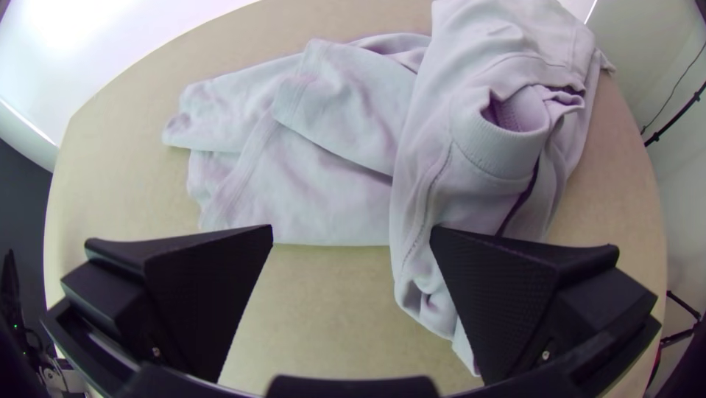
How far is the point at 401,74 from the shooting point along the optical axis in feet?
0.53

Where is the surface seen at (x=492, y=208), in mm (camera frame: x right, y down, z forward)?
(56, 5, 91)

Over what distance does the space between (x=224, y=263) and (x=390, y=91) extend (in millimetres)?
149

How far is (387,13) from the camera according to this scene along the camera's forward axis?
0.22 meters

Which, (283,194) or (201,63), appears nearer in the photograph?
(283,194)

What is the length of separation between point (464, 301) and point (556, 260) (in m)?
0.04

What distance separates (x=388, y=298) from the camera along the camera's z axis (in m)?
0.15

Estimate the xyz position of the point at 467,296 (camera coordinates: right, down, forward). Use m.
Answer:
(0.040, 0.036, 0.079)

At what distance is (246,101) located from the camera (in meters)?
0.21

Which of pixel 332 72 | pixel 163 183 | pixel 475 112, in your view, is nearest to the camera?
pixel 475 112

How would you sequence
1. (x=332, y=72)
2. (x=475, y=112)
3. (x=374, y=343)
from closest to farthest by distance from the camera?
(x=475, y=112) < (x=374, y=343) < (x=332, y=72)

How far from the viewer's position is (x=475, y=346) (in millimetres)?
73

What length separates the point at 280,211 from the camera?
0.571 feet

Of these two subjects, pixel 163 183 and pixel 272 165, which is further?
pixel 163 183

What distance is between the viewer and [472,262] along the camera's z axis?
7.5 cm

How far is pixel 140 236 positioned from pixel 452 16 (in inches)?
12.86

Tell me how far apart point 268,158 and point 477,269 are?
162 mm

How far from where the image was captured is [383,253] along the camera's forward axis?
16.1 centimetres

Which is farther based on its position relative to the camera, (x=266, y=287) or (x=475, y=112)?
(x=266, y=287)

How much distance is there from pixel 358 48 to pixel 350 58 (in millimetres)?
12

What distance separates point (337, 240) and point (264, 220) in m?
0.06

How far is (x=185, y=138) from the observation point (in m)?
0.21

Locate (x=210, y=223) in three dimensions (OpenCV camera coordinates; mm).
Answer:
(-113, 23, 180)
